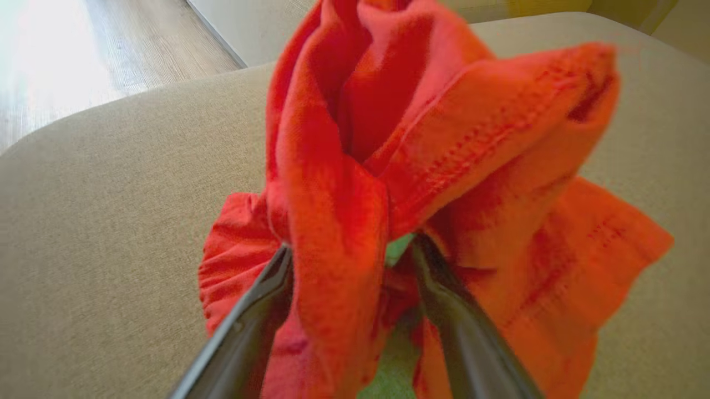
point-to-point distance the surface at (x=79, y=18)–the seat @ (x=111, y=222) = 153.5cm
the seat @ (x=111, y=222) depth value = 16.0cm
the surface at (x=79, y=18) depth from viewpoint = 105.5cm
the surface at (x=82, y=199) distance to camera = 17.0cm
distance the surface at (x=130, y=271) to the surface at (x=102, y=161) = 10.2cm
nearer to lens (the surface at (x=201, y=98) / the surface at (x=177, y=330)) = The surface at (x=177, y=330)
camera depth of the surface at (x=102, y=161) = 19.0cm
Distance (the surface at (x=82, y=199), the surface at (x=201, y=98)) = 11.6cm
